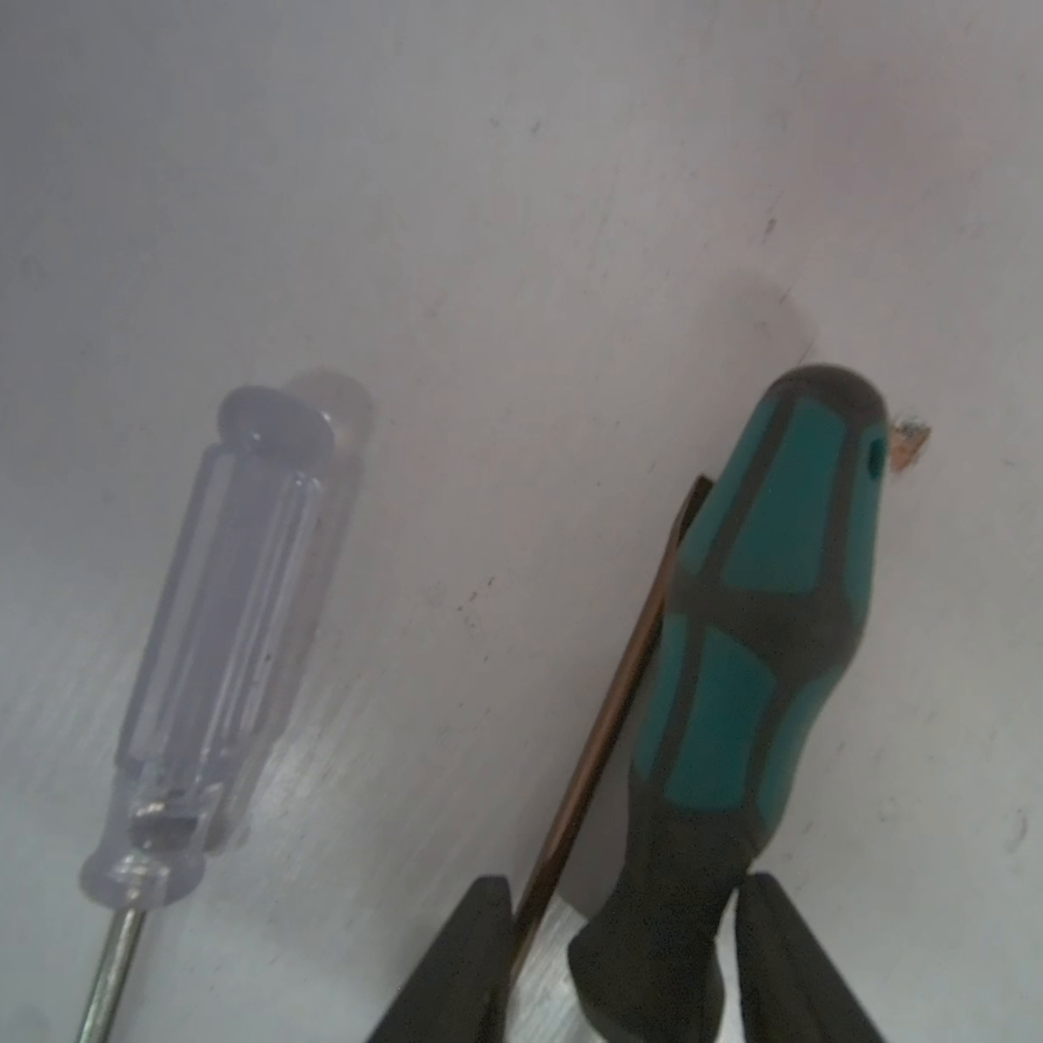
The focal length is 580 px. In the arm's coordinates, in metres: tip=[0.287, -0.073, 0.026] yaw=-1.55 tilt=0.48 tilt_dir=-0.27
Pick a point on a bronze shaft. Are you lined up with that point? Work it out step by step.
Bronze shaft: pixel (614, 687)
Going straight down, the gripper lands at: (575, 844)
Error right in the picture ≈ 0.008 m
Error up in the picture ≈ 0.027 m
Picture right, in the arm's axes = (cos(yaw), sin(yaw)) = (cos(-1.55), sin(-1.55)) = (0.021, -1.000)
Picture up, in the arm's axes = (-sin(yaw), cos(yaw)) = (1.000, 0.021)
Move = error right * picture right + error up * picture up = 0.008 * (0.021, -1.000) + 0.027 * (1.000, 0.021) = (0.027, -0.007) m
New position = tip + move = (0.287, -0.073) + (0.027, -0.007) = (0.314, -0.080) m
Length of the move = sqrt(0.027^2 + (-0.007)^2) = 0.028 m
Lined up (within 0.02 m)? 0.028 >= 0.02, so no
